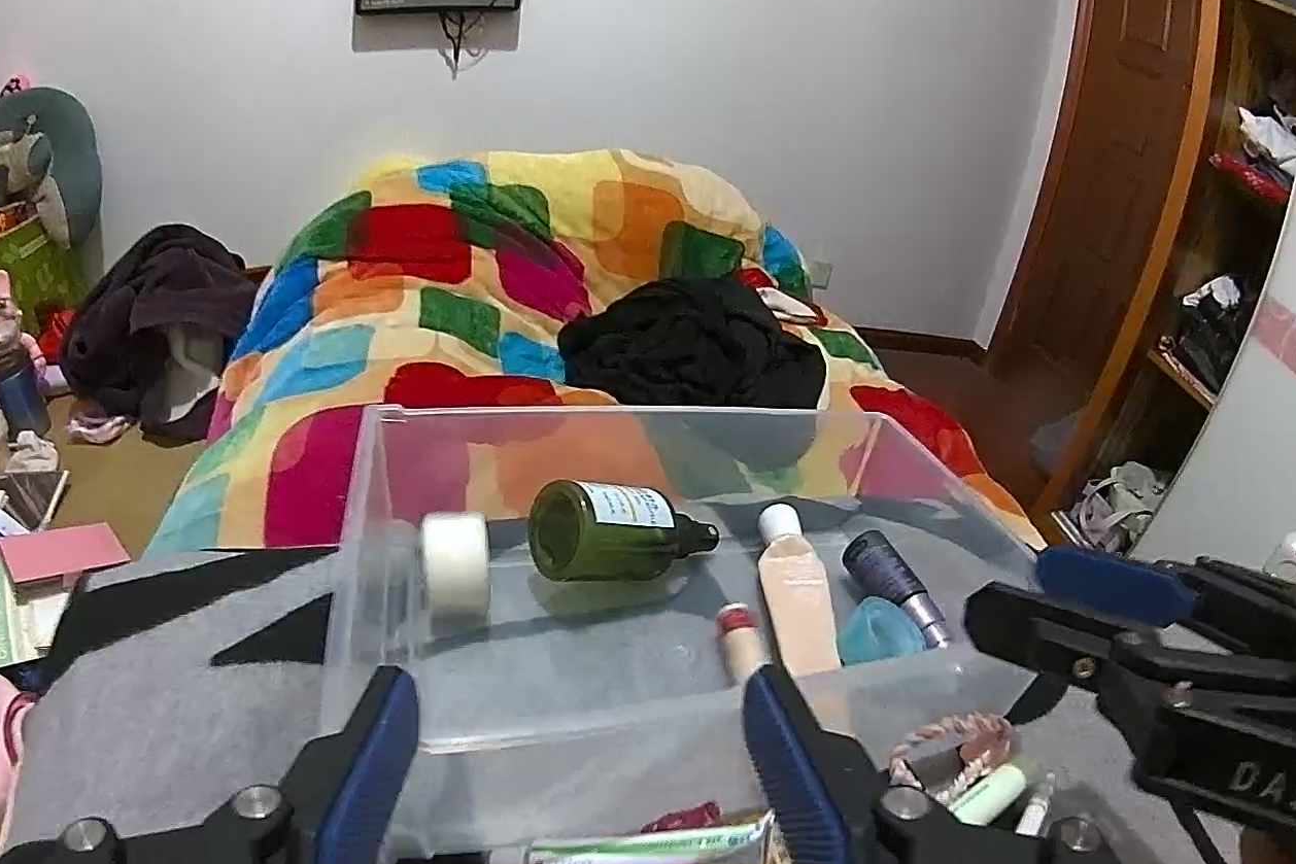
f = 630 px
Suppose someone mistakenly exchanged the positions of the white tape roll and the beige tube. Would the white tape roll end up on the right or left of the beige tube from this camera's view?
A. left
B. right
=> B.
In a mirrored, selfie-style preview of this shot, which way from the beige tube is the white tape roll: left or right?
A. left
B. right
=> B.
